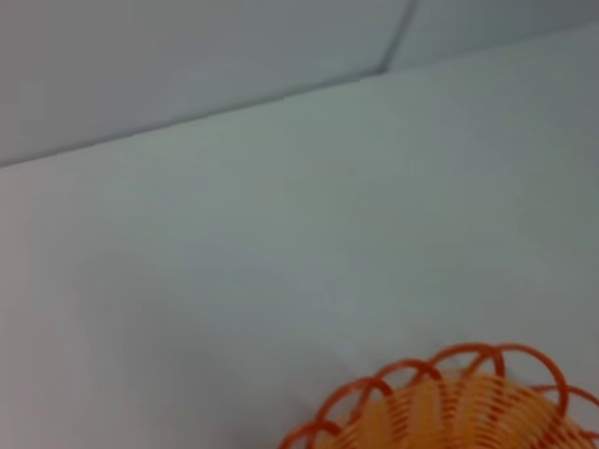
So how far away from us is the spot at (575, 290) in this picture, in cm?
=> about 43 cm
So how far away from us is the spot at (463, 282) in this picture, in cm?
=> about 41 cm
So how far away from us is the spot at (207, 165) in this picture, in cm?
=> about 42 cm
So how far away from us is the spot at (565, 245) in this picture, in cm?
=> about 46 cm
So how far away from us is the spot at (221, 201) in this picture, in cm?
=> about 40 cm
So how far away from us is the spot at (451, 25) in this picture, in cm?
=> about 57 cm
